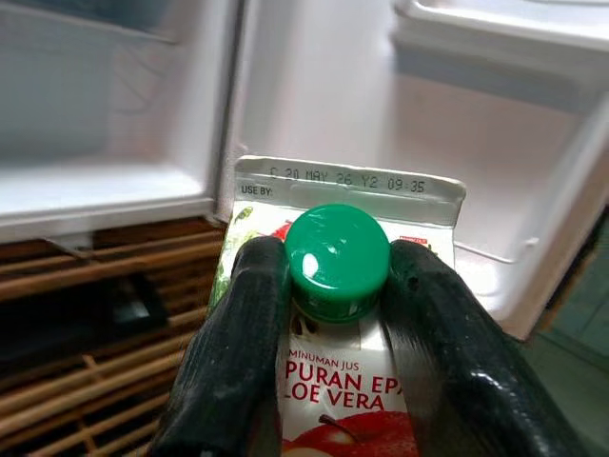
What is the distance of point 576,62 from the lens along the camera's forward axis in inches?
11.12

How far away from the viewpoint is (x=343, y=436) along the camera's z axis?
0.09 meters

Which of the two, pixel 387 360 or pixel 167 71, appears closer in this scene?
pixel 387 360

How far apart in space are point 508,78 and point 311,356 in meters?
0.33

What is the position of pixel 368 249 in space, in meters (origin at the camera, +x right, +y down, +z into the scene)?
(0.015, 0.007, 0.092)

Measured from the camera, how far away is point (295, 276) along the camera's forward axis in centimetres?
8.7

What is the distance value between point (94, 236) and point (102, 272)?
0.06m

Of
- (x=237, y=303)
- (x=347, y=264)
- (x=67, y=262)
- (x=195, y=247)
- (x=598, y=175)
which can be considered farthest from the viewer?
(x=195, y=247)

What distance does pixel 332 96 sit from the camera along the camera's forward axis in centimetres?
40.7

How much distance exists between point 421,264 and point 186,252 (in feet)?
1.40

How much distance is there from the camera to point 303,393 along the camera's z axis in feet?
0.31

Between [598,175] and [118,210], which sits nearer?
[598,175]

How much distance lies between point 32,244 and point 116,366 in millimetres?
205

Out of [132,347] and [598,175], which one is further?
[132,347]

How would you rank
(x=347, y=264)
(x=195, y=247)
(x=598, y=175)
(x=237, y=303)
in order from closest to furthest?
(x=237, y=303)
(x=347, y=264)
(x=598, y=175)
(x=195, y=247)

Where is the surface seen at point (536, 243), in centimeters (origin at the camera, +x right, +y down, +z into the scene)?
(19.3, 1.8, 31.9)

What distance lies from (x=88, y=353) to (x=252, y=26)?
0.46 m

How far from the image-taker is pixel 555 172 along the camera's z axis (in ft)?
1.05

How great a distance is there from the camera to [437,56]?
0.35 m

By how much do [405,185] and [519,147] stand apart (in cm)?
27.9

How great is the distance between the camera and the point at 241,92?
0.39 metres

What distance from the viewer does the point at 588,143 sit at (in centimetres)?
29.0

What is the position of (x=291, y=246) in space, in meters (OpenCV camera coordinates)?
(-0.003, 0.006, 0.092)
